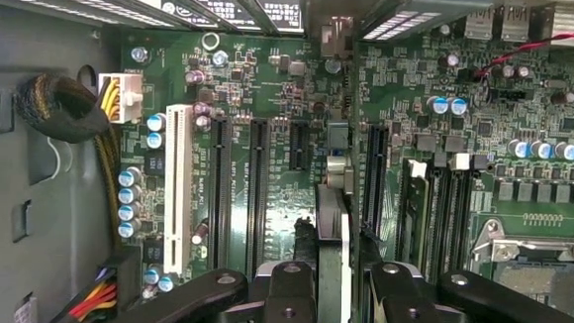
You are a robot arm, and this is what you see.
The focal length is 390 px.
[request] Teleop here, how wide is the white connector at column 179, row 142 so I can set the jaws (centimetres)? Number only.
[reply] 1.3
